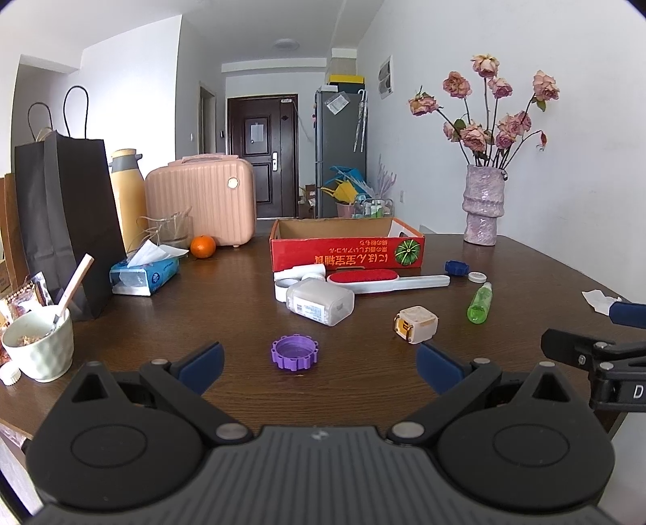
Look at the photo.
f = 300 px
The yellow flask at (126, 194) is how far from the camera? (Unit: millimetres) Approximately 700 millimetres.
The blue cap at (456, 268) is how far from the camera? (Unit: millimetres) Approximately 582 millimetres.
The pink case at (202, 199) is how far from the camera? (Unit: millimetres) Approximately 725 millimetres.
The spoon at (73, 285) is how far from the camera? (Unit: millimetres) Approximately 308 millimetres.
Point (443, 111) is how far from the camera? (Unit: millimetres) Approximately 1356 millimetres.
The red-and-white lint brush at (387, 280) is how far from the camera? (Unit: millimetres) Approximately 511 millimetres.
